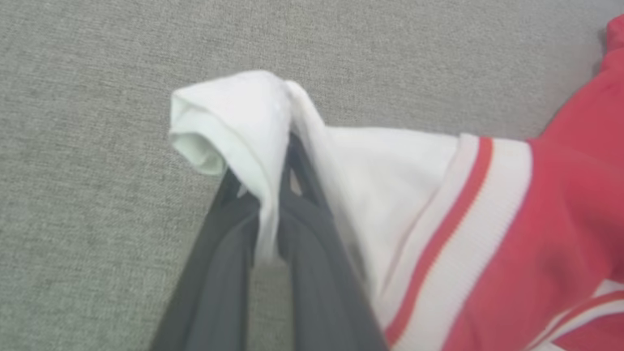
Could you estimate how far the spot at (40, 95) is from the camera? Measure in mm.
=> 157 mm
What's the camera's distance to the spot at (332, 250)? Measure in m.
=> 0.073 m
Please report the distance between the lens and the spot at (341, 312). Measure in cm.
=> 6.5 cm
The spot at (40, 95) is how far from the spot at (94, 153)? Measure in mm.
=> 38 mm
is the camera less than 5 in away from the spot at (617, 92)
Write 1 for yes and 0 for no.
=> 0
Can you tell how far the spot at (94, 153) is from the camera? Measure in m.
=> 0.154 m
